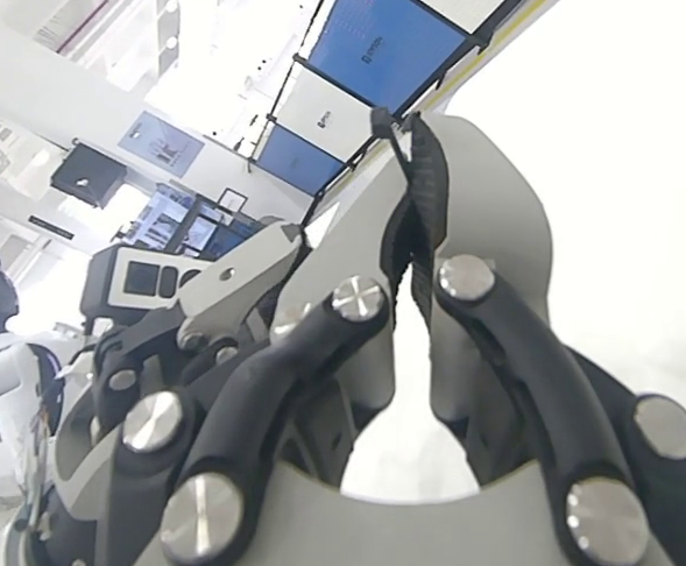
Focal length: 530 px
Measure how far the surface at (72, 44) and the surface at (124, 108) are from each other. (Unit: centimeters)

That's roughly 166.2 cm.

Figure out whether the surface at (635, 369) or the surface at (346, 329) is nearer the camera.

It looks like the surface at (346, 329) is nearer.

Distance of the surface at (353, 383) from the lens? (Unit: centimeters)

About 9.5 cm.

Could you estimate how far the surface at (72, 44) is from the camera? (Unit: centimeters)

Approximately 475.4 cm.

Is it more than 25 cm from the camera to the surface at (552, 85)? Yes or no?

Yes.

So how far is the surface at (552, 85) from the surface at (550, 354)? (Unit: centimeters)

Straight line: 40.7 cm.

Which is farther away in this picture, the surface at (124, 108) or the surface at (550, 354)?

The surface at (124, 108), it's more distant.

